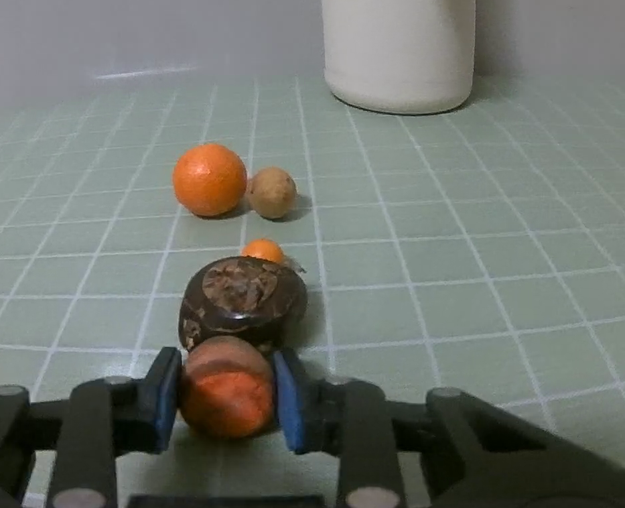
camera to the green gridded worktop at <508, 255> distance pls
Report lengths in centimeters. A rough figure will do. About 23 centimeters
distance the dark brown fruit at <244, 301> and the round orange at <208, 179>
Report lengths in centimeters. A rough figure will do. About 10 centimeters
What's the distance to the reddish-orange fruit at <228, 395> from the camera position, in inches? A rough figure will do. About 5 inches
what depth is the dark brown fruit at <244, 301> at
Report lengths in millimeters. About 170 millimeters
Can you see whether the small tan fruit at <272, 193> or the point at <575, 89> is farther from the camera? The point at <575, 89>
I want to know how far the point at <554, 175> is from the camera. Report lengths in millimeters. About 302 millimeters
